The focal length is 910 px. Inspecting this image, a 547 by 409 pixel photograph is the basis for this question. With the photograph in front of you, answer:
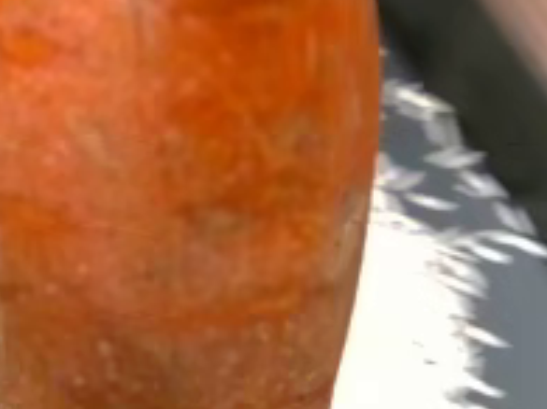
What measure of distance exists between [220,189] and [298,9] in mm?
12

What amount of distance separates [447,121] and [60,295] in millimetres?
134

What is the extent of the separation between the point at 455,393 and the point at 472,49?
68 mm

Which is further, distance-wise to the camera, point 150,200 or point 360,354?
point 360,354

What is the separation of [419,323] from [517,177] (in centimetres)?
3.4

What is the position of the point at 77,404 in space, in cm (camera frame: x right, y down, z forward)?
(-1.4, 1.4, 6.2)

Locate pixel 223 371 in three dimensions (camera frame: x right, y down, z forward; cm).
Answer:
(-0.3, 1.1, 6.0)

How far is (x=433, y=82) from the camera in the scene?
0.597 feet

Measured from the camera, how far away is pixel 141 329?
0.059 m

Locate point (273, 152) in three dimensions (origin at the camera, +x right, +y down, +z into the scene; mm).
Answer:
(0, -3, 57)

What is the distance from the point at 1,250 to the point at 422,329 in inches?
5.27

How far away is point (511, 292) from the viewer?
18.6 cm

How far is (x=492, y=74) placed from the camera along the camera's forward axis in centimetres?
18.3

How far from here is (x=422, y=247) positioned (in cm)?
18.4

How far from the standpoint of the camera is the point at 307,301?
0.061 meters

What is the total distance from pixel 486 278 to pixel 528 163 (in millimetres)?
23

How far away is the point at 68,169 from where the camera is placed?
0.189 feet

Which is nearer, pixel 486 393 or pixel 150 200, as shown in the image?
pixel 150 200

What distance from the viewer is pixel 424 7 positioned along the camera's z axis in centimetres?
18.1

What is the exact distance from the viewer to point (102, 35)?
0.056m
